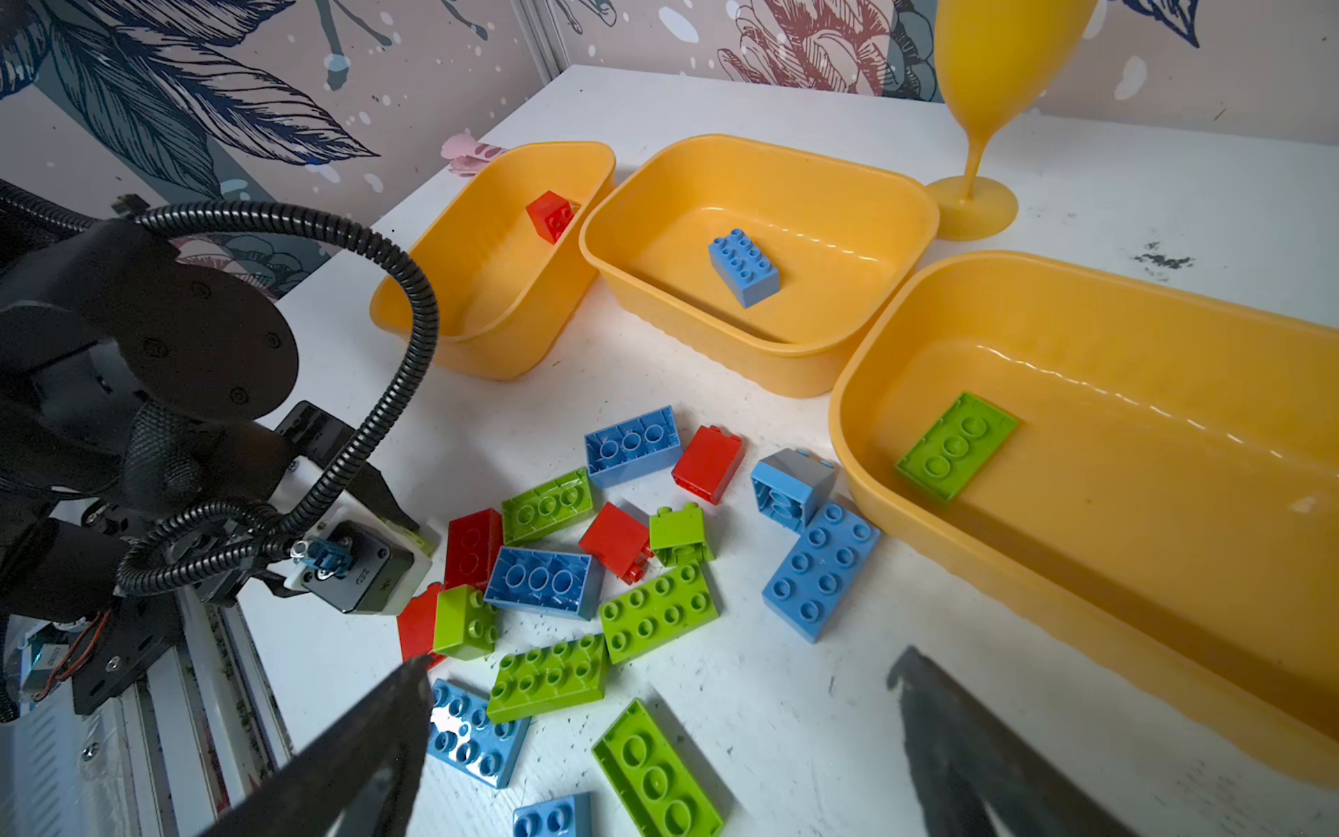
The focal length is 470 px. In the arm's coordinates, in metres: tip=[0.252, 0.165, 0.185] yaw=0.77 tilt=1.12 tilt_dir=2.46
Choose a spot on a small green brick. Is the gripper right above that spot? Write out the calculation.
Small green brick: pixel (973, 428)
Where the gripper would land: (752, 739)
Error right in the image ≈ 0.144 m
Error up in the image ≈ 0.134 m
Image right, in the arm's axes = (cos(yaw), sin(yaw)) = (cos(0.77), sin(0.77)) = (0.718, 0.696)
Image up, in the arm's axes = (-sin(yaw), cos(yaw)) = (-0.696, 0.718)
Move = error right × image right + error up × image up = 0.144 × (0.718, 0.696) + 0.134 × (-0.696, 0.718) = (0.010, 0.196) m
Goal = tip + move = (0.252, 0.165) + (0.010, 0.196) = (0.262, 0.361) m
Distance to move = √(0.010² + 0.196²) = 0.196 m
Lined up (within 0.02 m)? 0.196 ≥ 0.02, so no
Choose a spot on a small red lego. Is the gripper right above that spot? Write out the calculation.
Small red lego: pixel (471, 533)
Where the gripper would land: (752, 739)
Error right in the image ≈ -0.170 m
Error up in the image ≈ 0.111 m
Image right, in the arm's axes = (cos(yaw), sin(yaw)) = (cos(0.77), sin(0.77)) = (0.718, 0.696)
Image up, in the arm's axes = (-sin(yaw), cos(yaw)) = (-0.696, 0.718)
Move = error right × image right + error up × image up = -0.170 × (0.718, 0.696) + 0.111 × (-0.696, 0.718) = (-0.199, -0.039) m
Goal = tip + move = (0.252, 0.165) + (-0.199, -0.039) = (0.053, 0.126) m
Distance to move = √((-0.199)² + (-0.039)²) = 0.203 m
Lined up (within 0.02 m)? 0.203 ≥ 0.02, so no
